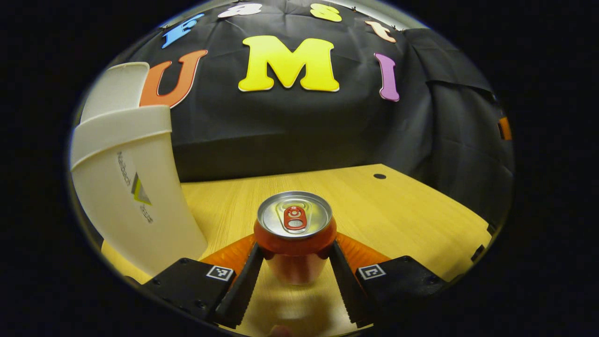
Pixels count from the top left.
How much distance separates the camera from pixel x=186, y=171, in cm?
Around 44.4cm.
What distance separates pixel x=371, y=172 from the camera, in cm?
It's about 55.1cm away.
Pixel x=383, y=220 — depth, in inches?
Approximately 10.9in.
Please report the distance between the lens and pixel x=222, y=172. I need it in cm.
It's roughly 49.1cm from the lens.
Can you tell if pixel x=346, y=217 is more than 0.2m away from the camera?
Yes.
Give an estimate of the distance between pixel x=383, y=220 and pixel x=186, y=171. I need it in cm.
Estimated: 64.3cm.
